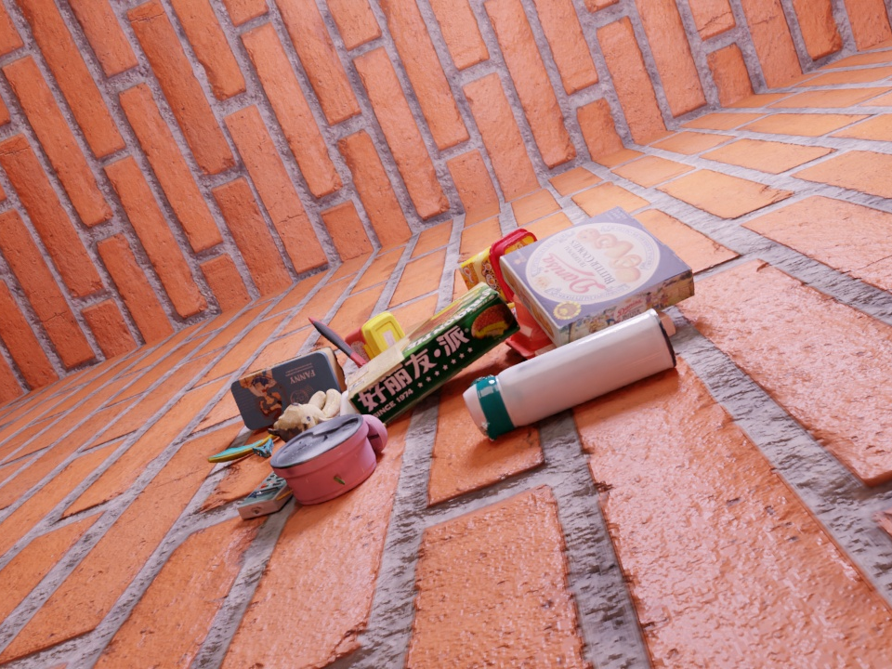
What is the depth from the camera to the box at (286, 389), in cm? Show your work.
Edge pixels: (239, 411), (342, 368)
Physical size parallel to the image plane ≈ 17.5 cm
Size in the image = √((342 − 239)² + (411 − 368)²) = 112 px
Focal length ≈ 850 px
Depth = focal length × physical size / size in the image = 850 × 17.5 / 112 = 132.8 cm
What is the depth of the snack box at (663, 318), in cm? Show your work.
Edge pixels: (535, 350), (676, 328)
Physical size parallel to the image plane ≈ 17.2 cm
Size in the image = √((676 − 535)² + (350 − 328)²) = 143 px
Depth = focal length × physical size / size in the image = 850 × 17.2 / 143 = 102.2 cm
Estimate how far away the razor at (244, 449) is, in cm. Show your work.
Edge pixels: (208, 461), (277, 430)
Physical size parallel to the image plane ≈ 11.1 cm
Size in the image = √((277 − 208)² + (461 − 430)²) = 76 px
Depth = focal length × physical size / size in the image = 850 × 11.1 / 76 = 124.1 cm
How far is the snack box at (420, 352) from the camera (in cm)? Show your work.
Edge pixels: (355, 411), (506, 304)
Physical size parallel to the image plane ≈ 25.1 cm
Size in the image = √((506 − 355)² + (411 − 304)²) = 185 px
Depth = focal length × physical size / size in the image = 850 × 25.1 / 185 = 115.3 cm
